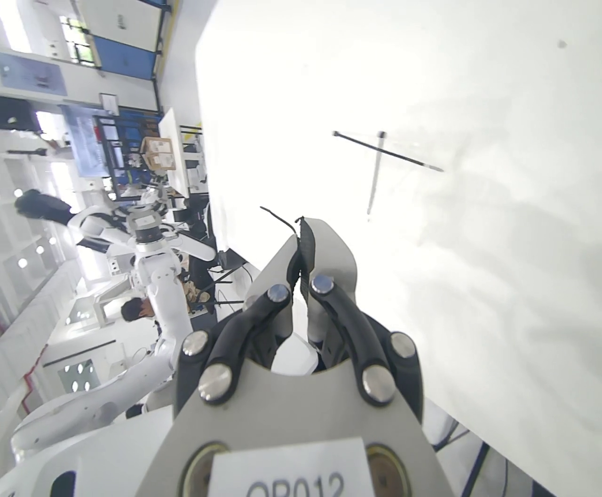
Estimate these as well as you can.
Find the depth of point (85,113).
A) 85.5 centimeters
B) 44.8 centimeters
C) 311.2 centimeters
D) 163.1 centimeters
C
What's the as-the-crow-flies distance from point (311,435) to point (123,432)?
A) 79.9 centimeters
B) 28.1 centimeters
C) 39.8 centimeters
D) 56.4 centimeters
D
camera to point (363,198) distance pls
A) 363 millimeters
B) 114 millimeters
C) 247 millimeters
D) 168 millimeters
C
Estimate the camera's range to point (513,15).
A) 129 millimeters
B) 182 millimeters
A
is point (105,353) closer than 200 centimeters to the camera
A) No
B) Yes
A
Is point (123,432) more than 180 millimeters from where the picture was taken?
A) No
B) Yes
B
